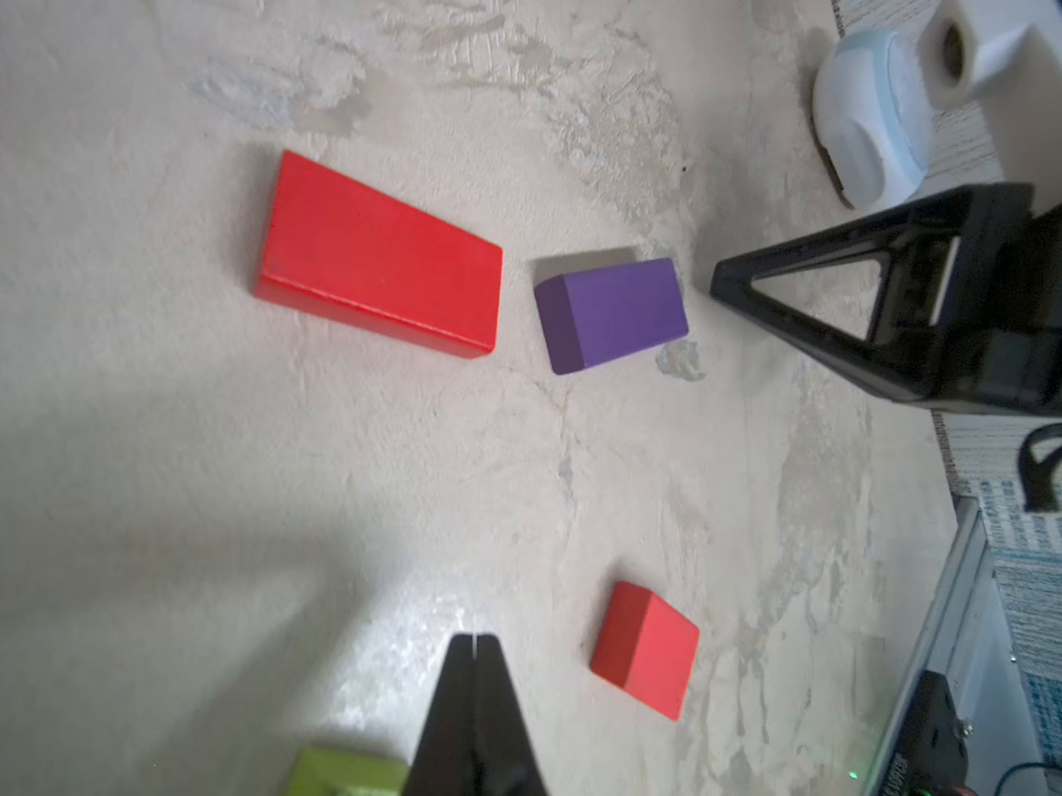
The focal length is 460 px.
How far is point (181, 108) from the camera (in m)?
0.099
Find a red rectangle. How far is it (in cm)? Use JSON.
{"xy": [377, 255], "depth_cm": 10.5}
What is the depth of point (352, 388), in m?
0.115
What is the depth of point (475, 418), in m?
0.135
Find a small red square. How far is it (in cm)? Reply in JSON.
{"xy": [644, 651], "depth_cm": 14.7}
